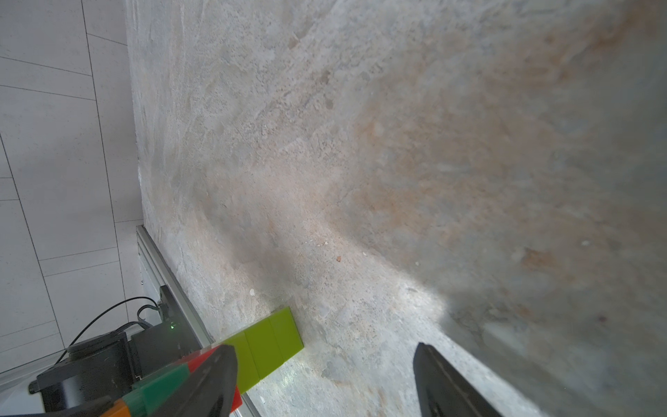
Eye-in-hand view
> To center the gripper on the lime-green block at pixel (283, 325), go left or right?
Left.
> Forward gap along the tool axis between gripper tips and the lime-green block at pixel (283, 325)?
63 mm.
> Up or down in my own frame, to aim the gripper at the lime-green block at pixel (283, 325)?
Down.
